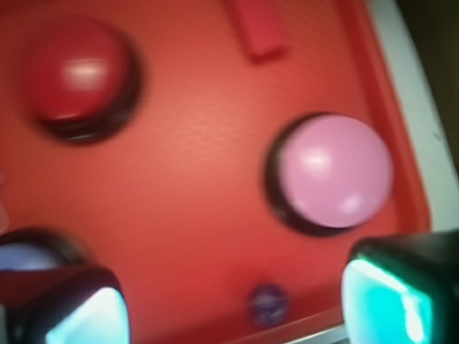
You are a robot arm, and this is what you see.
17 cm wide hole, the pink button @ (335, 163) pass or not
Yep
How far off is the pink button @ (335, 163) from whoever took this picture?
19.2 cm
